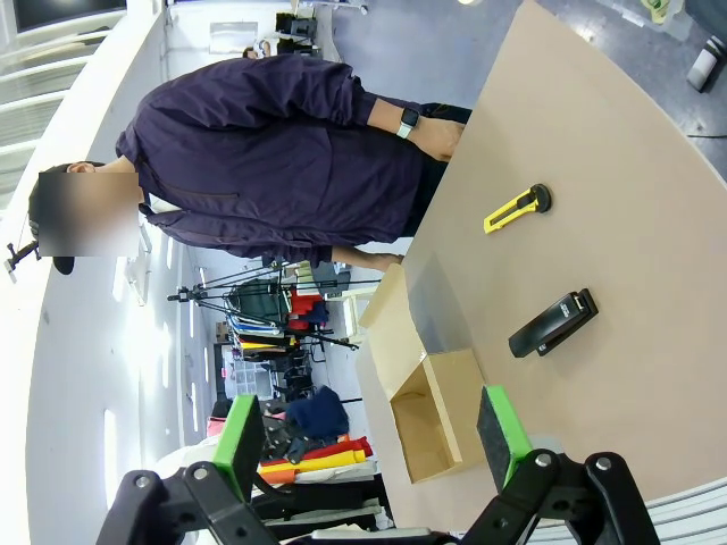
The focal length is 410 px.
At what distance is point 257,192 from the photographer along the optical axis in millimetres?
784

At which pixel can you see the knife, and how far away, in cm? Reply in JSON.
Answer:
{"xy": [516, 208], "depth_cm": 52.1}

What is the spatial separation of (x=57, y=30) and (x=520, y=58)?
515.9cm

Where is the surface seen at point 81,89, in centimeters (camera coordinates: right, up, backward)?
(-252.3, 172.0, -278.4)

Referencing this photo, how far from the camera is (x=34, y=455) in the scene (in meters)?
1.729

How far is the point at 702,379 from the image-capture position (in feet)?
0.900

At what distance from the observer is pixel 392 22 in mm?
2662

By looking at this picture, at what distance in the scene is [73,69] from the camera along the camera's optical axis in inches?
124.68

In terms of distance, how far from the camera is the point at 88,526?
2.139 meters

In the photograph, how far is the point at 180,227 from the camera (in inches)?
34.99

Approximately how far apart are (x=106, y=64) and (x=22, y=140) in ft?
3.745

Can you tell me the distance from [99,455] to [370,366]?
2.968 metres

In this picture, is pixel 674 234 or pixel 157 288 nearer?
pixel 674 234

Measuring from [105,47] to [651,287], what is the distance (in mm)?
4628

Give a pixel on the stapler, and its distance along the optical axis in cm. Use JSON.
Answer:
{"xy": [553, 325], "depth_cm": 42.9}

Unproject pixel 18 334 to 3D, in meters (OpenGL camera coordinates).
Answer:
(-2.062, -0.317, -1.835)

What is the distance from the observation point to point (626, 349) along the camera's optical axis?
368 mm

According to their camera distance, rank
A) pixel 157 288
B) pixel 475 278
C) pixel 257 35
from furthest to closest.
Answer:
pixel 157 288 > pixel 257 35 > pixel 475 278

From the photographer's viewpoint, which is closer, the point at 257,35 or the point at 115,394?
the point at 115,394

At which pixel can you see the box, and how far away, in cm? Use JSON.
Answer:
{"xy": [437, 397], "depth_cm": 61.5}
